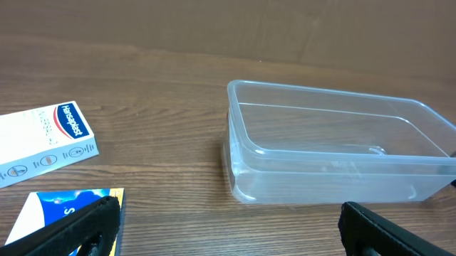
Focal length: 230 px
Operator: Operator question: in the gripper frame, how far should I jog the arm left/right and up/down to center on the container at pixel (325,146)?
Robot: You'd move 16.3 cm to the right and 12.6 cm down.
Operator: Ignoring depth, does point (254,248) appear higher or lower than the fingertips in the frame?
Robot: In the frame, point (254,248) appears lower than the fingertips.
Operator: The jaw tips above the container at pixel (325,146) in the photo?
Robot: No.
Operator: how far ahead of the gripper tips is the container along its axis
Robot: 26.8 cm along the approach axis.
